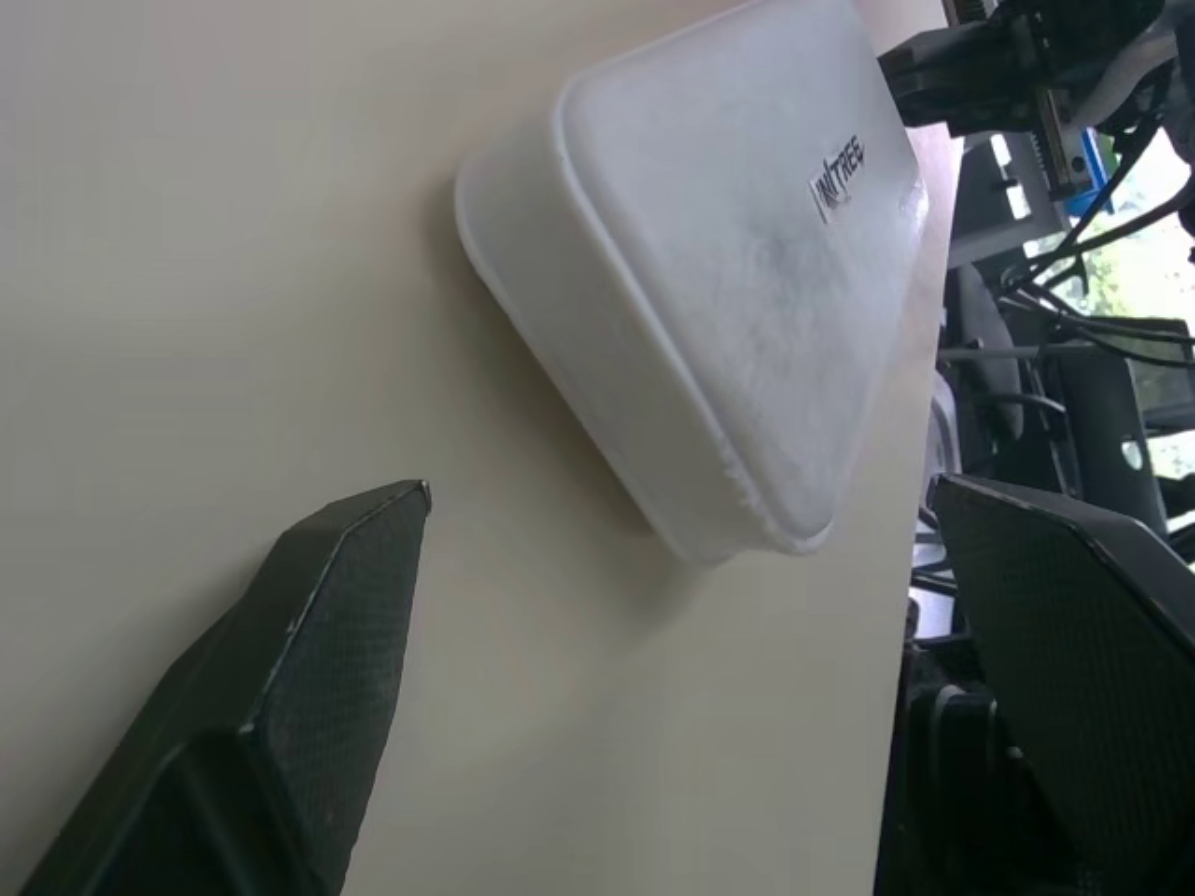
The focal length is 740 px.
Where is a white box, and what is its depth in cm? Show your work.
Location: (695, 234)
Endpoints: (629, 55), (827, 530)
Size in the image = sqrt((827 - 629)^2 + (530 - 55)^2) = 515 px
Real size ≈ 8.0 cm
Depth = focal length * real size / size in the image = 740 * 8.0 / 515 = 11.5 cm
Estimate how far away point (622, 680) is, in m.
0.129
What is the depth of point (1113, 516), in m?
0.074
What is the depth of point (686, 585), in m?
0.148
